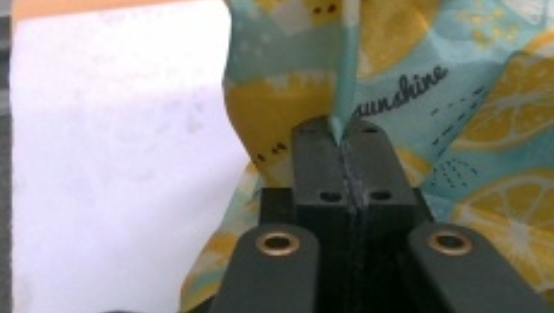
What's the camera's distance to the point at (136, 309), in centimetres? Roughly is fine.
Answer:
The point at (136, 309) sits about 27 cm away.
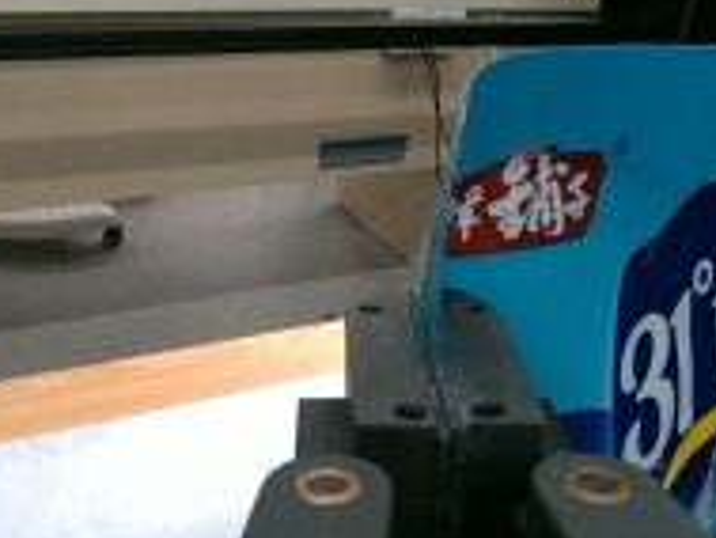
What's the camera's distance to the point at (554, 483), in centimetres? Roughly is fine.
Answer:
The point at (554, 483) sits about 7 cm away.
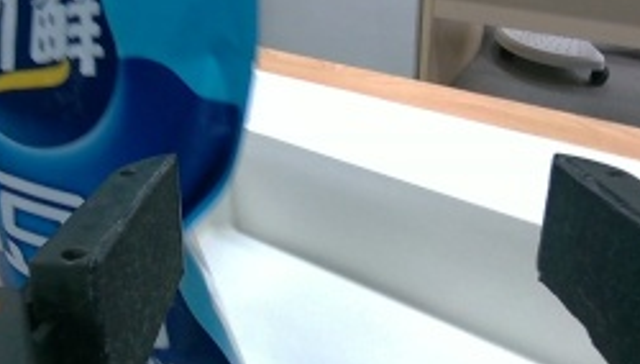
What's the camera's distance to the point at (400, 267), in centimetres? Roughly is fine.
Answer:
The point at (400, 267) sits about 33 cm away.
